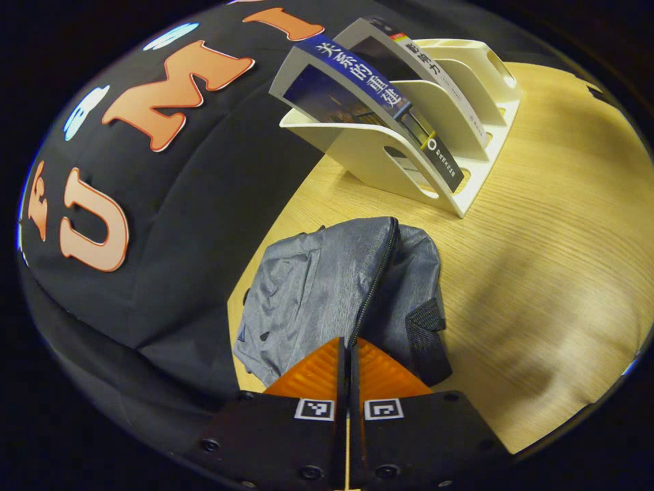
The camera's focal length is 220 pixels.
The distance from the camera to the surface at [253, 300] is 41cm.
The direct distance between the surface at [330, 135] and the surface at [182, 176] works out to 45cm.
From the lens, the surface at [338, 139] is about 20cm away.
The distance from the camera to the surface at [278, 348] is 27cm.
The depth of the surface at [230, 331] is 57cm.
